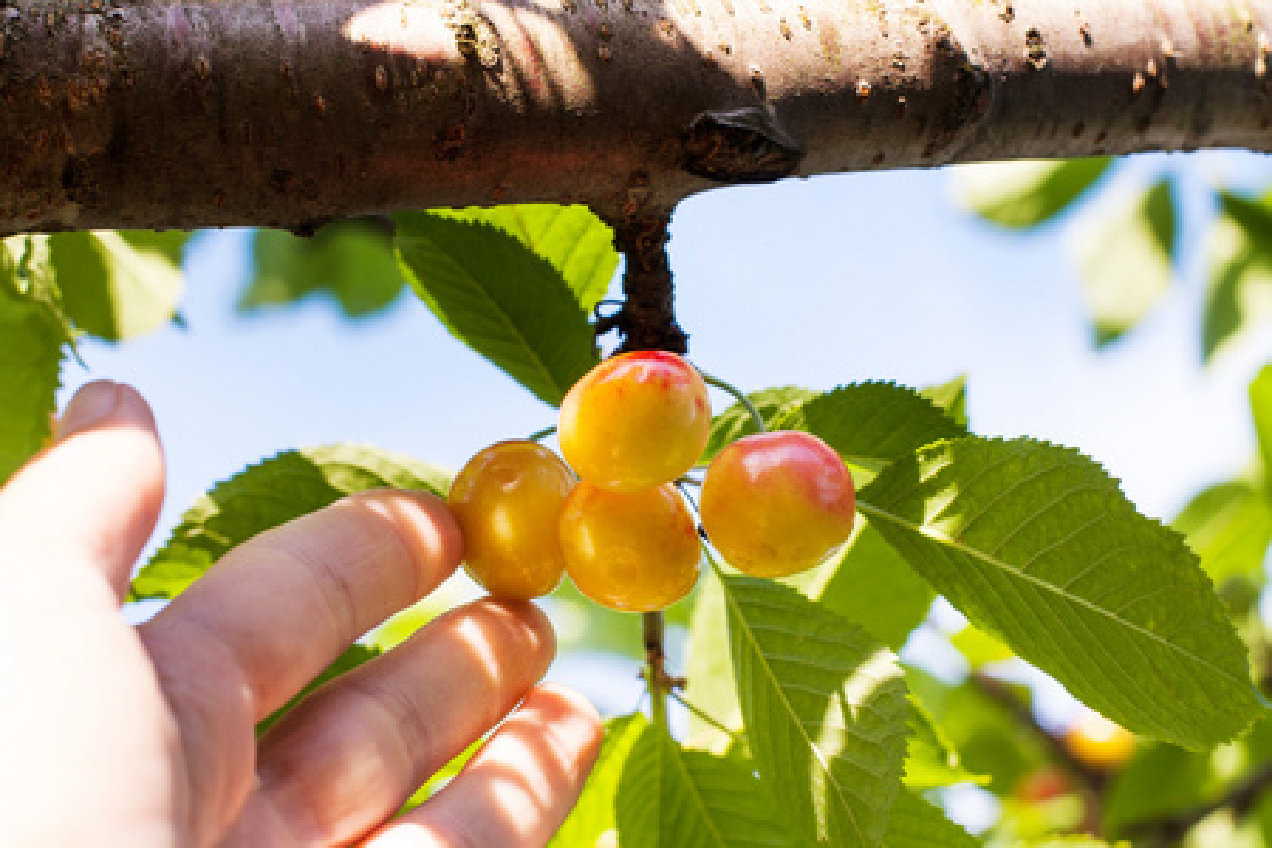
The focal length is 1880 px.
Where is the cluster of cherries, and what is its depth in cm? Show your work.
Location: (643, 496)
Edge pixels: (450, 504), (852, 481)
Apparent size = sqrt((852 - 450)^2 + (504 - 481)^2) = 403 px
Actual size: about 5.8 cm
Depth = focal length * actual size / apparent size = 1880 * 5.8 / 403 = 27.1 cm
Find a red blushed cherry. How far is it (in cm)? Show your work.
Location: (778, 504)
Edge pixels: (702, 518), (852, 487)
Apparent size = sqrt((852 - 702)^2 + (518 - 487)^2) = 153 px
Actual size: about 2.2 cm
Depth = focal length * actual size / apparent size = 1880 * 2.2 / 153 = 27.0 cm
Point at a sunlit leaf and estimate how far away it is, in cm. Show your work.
Location: (1072, 580)
Edge pixels: (897, 462), (1253, 716)
Apparent size = sqrt((1253 - 897)^2 + (716 - 462)^2) = 437 px
Actual size: about 6.4 cm
Depth = focal length * actual size / apparent size = 1880 * 6.4 / 437 = 27.5 cm
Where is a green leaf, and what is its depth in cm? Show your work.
Location: (275, 504)
Edge pixels: (134, 580), (428, 464)
Apparent size = sqrt((428 - 134)^2 + (580 - 464)^2) = 316 px
Actual size: about 5.1 cm
Depth = focal length * actual size / apparent size = 1880 * 5.1 / 316 = 30.3 cm
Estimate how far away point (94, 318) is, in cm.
36.5
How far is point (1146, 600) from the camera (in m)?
0.273
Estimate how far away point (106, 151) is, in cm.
25.6
